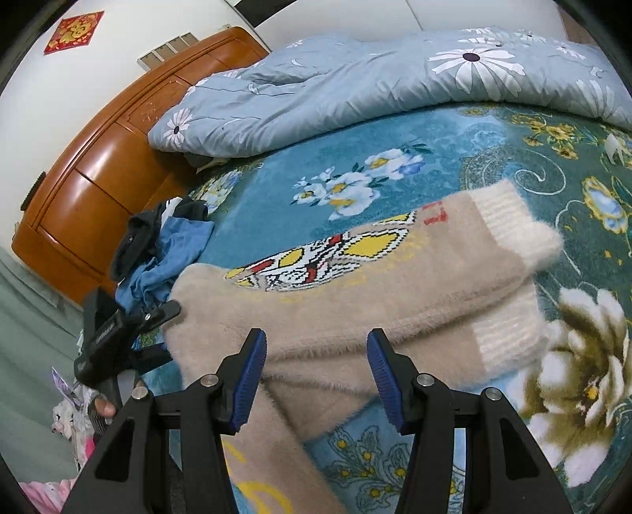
1. Which has more distance from the camera: the point at 448,106 or the point at 437,429?
the point at 448,106
2. Find the fuzzy beige sweater and give the pixel.
356,300
3. Can you tell how far the point at 405,390 is from the camera in centimeters?
7.3 cm
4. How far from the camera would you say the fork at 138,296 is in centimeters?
fork not found
5. Depth to the blue-grey daisy duvet at 394,78, please. I need it in centimeters.
35.3 cm
